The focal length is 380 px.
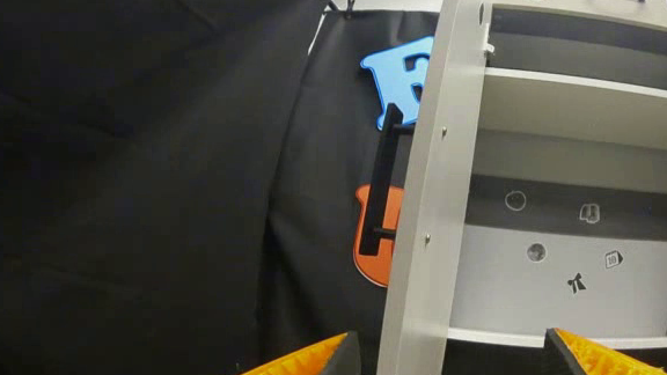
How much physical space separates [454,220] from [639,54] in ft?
2.010

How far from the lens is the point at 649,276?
1.787 ft

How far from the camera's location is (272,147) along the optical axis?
1020mm

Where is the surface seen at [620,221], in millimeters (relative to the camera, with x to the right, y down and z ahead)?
(578, 89, 590)

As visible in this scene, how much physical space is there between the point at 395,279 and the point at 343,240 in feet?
2.275

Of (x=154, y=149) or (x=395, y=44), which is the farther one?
(x=395, y=44)

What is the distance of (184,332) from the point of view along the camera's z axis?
787 millimetres

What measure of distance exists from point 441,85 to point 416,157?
7.8 centimetres

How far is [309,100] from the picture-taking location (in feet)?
3.695

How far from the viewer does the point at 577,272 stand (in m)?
0.613

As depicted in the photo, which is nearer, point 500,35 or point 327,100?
point 500,35

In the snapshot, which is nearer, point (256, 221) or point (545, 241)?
point (545, 241)

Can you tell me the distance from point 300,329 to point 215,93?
2.311 feet

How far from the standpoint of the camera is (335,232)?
95.6 centimetres

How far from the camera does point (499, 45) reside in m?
0.698

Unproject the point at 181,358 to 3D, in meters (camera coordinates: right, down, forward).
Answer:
(-0.418, 0.456, 0.771)

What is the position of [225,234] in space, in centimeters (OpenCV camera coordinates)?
(-27.6, 12.8, 89.1)

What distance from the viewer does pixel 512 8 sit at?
579 mm

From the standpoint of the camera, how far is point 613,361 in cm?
8.6

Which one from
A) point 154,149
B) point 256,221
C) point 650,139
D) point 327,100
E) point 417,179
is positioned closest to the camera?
point 417,179

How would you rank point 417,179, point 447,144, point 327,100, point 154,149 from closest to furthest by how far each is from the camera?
point 417,179 → point 447,144 → point 154,149 → point 327,100

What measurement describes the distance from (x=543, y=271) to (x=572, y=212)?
15.4 cm

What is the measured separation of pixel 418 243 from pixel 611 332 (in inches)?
25.73
